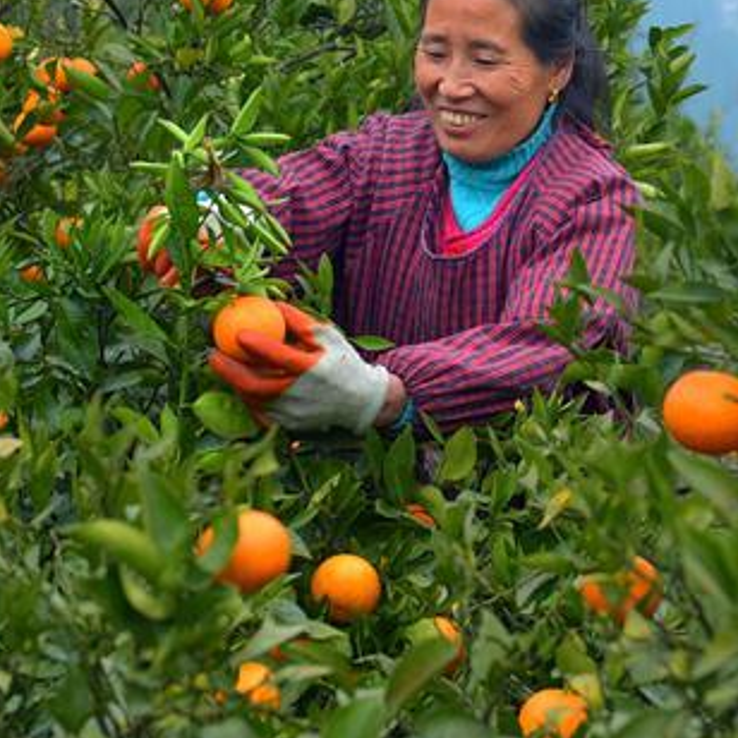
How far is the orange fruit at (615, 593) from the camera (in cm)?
138.2
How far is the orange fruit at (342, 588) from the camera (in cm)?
189.6
